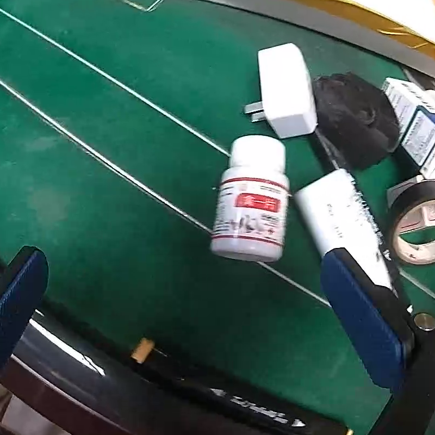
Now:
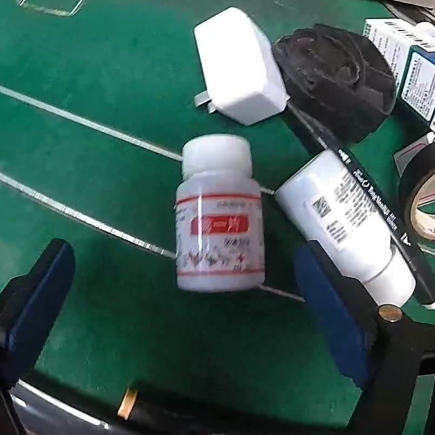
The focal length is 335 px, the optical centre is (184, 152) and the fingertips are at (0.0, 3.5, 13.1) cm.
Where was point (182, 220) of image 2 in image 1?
[228, 194]
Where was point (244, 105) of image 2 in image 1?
[286, 122]
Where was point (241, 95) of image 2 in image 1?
[287, 113]
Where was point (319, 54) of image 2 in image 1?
[346, 96]
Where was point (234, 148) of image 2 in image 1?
[277, 149]
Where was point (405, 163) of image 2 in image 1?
[395, 196]
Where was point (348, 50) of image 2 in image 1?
[368, 98]
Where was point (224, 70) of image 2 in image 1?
[278, 90]
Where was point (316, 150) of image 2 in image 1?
[329, 170]
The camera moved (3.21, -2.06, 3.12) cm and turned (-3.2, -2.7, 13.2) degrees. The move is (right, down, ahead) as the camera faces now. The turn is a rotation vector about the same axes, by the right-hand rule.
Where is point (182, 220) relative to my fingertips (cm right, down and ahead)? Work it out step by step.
Same point in image 1: (228, 194)
Lens distortion: small
Without the rotation = (228, 194) rotated by (3.2, 2.7, -13.2) degrees = (250, 163)
Parallax in x = 250 - 182 = 68 px
Pixels from centre = 250 - 184 = 66 px
Depth = (focal length * move right - pixels from centre * move ahead) / parallax = (335 * 3.21 - 66 * 3.12) / 68 = (1075.35 - 205.92) / 68 = 869.43 / 68 = 12.8 cm
Right of the camera = (x - centre x) * depth / focal length = (182 - 184) * 12.8 / 335 = -0.1 cm
Down from the camera = (y - centre y) * depth / focal length = (220 - 152) * 12.8 / 335 = 2.6 cm
From the fingertips = (right, down, depth) - fingertips = (-0.1, 2.6, 12.8) - (0.0, 3.5, 13.1) = (-0.1, -0.9, -0.3) cm
Would the fingertips close on that exact spot? yes
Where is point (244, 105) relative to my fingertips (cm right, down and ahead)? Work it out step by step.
Same point in image 1: (286, 122)
Lens distortion: small
Without the rotation = (286, 122) rotated by (3.2, 2.7, -13.2) degrees = (292, 78)
Parallax in x = 292 - 244 = 48 px
Pixels from centre = 292 - 184 = 108 px
Depth = (focal length * move right - pixels from centre * move ahead) / parallax = (335 * 3.21 - 108 * 3.12) / 48 = (1075.35 - 336.96) / 48 = 738.39 / 48 = 15.4 cm
Right of the camera = (x - centre x) * depth / focal length = (244 - 184) * 15.4 / 335 = 2.8 cm
Down from the camera = (y - centre y) * depth / focal length = (105 - 152) * 15.4 / 335 = -2.2 cm
From the fingertips = (right, down, depth) - fingertips = (2.8, -2.2, 15.4) - (0.0, 3.5, 13.1) = (2.8, -5.7, 2.3) cm
Would the fingertips close on that exact spot? no
